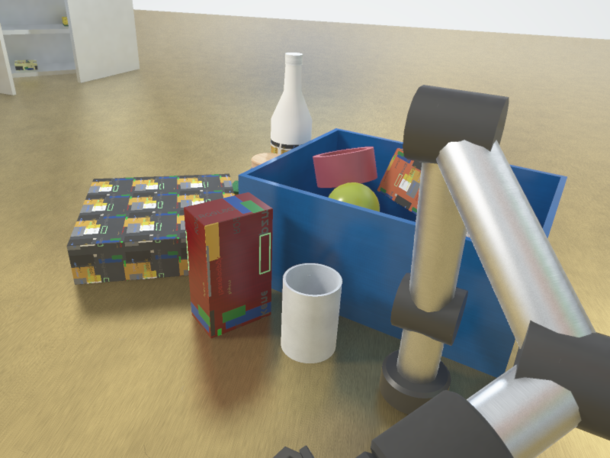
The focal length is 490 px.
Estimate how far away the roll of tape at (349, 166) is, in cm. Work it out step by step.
Actual size: about 9.4 cm
Edges: (315, 172), (375, 162)
Size in the image = sqrt((375 - 315)^2 + (172 - 162)^2) = 61 px
Depth = focal length * actual size / size in the image = 490 * 9.4 / 61 = 75.5 cm
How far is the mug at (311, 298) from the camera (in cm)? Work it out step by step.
Actual size: about 12.2 cm
Edges: (309, 363), (313, 264)
Size in the image = sqrt((313 - 309)^2 + (363 - 264)^2) = 99 px
Depth = focal length * actual size / size in the image = 490 * 12.2 / 99 = 60.4 cm
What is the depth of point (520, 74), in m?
2.59
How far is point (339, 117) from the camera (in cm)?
163.4
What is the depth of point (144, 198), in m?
0.84
